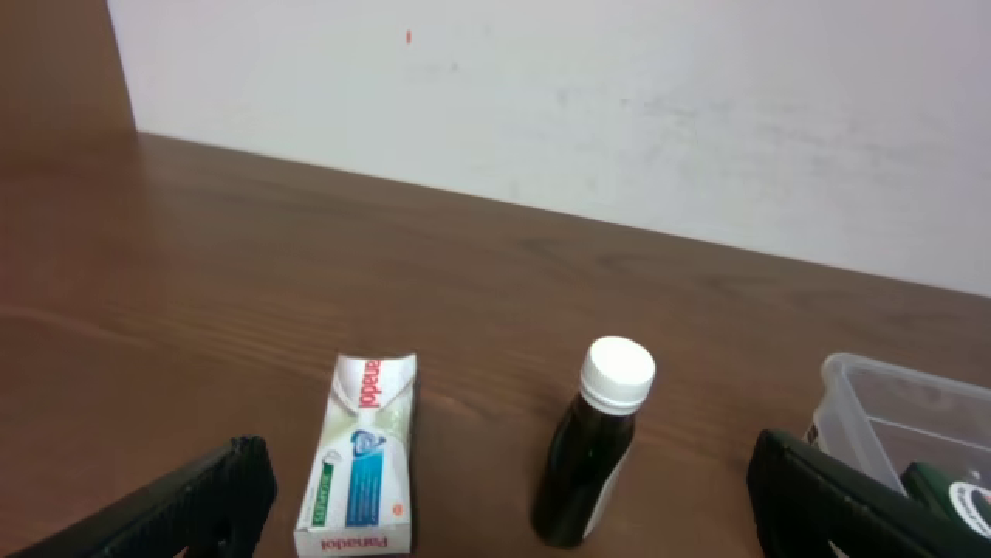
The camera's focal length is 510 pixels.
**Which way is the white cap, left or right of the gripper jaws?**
right

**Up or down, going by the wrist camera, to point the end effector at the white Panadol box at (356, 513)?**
down

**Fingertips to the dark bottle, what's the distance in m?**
0.137 m

